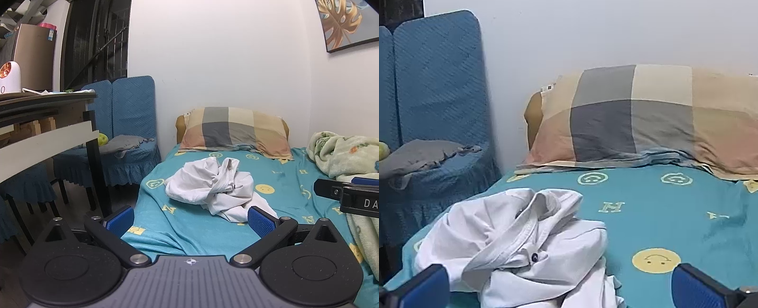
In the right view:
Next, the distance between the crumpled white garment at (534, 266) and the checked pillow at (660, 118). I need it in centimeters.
72.2 cm.
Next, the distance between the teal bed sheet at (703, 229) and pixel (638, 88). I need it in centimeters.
57.5 cm.
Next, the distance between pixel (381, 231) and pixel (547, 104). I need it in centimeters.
66.7 cm.
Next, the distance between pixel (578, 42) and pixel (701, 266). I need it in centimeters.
98.3 cm.
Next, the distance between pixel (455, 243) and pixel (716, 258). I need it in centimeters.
36.6 cm.
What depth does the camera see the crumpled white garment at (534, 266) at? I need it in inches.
16.7 in.
